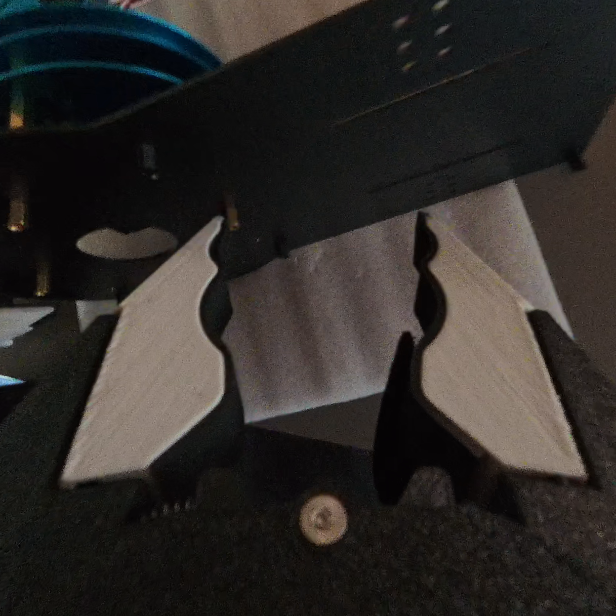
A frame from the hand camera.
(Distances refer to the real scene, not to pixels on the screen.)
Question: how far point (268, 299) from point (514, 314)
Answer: 17.0 centimetres

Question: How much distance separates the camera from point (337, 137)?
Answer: 13.2 centimetres

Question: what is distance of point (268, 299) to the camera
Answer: 24.4 centimetres

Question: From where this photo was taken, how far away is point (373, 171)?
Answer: 15.9 centimetres

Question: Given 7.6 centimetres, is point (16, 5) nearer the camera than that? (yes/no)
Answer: No

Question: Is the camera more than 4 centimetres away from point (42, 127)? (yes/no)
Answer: Yes

